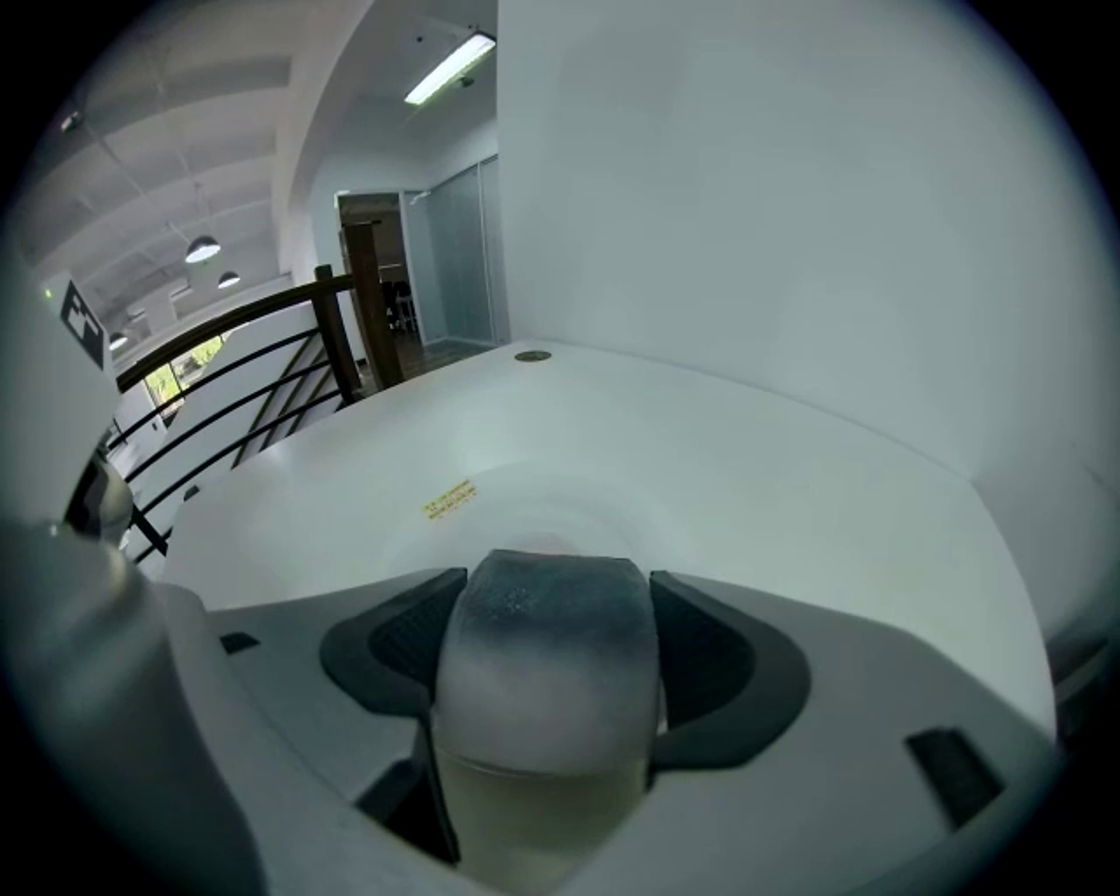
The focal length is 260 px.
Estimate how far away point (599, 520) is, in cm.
13.6
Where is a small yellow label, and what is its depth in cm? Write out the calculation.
Position in the image: (450, 499)
Endpoints: (428, 516), (474, 485)
Apparent size = √((474 - 428)² + (516 - 485)²) = 55 px
True size ≈ 3.9 cm
Distance = focal length · true size / apparent size = 260 · 3.9 / 55 = 18.4 cm
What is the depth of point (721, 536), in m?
0.146
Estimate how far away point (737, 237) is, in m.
0.255
